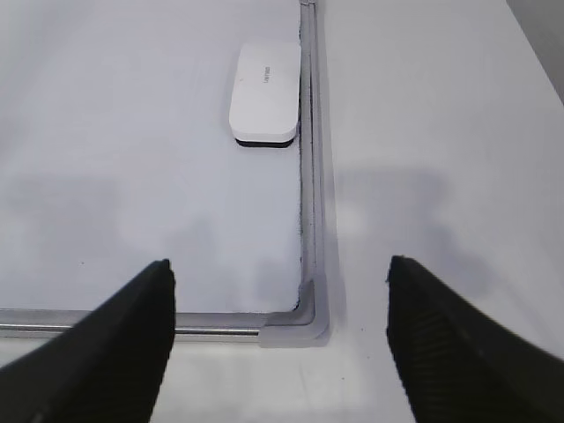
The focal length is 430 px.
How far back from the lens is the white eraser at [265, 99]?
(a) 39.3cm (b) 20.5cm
(a)
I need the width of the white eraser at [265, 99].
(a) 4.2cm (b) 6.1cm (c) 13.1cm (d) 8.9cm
(b)
